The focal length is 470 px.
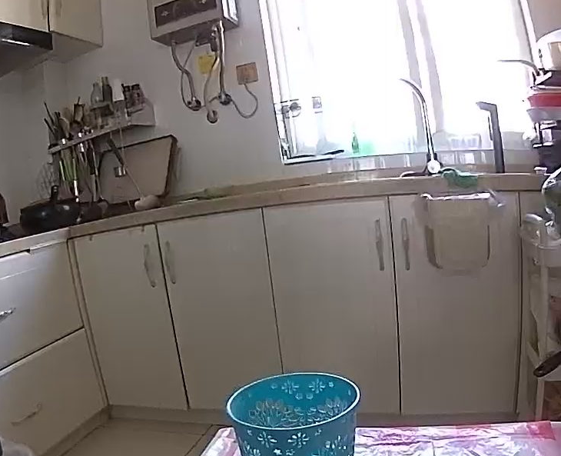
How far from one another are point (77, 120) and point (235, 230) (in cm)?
116.8

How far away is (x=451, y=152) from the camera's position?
180.3cm

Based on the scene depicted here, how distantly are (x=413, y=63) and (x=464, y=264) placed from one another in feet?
3.375

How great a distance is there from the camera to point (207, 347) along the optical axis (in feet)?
5.024

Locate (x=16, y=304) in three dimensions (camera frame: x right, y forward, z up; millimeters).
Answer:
(-852, 1346, -206)

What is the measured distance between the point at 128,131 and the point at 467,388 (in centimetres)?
177.1

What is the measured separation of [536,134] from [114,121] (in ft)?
5.759

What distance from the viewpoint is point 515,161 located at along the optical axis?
1.719m

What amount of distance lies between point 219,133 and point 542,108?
1288 millimetres

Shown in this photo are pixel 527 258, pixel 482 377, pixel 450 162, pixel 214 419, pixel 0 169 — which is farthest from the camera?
pixel 0 169

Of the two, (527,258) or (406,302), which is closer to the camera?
(527,258)

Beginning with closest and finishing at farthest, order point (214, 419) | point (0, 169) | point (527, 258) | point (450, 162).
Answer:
point (527, 258), point (214, 419), point (450, 162), point (0, 169)

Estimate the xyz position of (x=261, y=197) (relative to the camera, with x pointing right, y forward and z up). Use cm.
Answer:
(-5.6, 142.6, 9.3)

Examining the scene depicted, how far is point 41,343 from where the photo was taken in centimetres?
142.6

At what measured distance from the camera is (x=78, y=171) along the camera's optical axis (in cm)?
204.8

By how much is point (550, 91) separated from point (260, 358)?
1.327m

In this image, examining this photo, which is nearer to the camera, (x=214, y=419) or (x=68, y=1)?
(x=214, y=419)

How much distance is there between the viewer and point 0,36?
1.392m

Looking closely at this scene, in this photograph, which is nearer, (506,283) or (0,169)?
(506,283)

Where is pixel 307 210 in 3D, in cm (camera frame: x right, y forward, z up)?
(7.7, 138.8, 5.3)

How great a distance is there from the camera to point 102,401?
5.488 feet

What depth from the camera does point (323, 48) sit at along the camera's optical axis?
1.927 m

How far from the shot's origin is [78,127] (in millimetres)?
2071
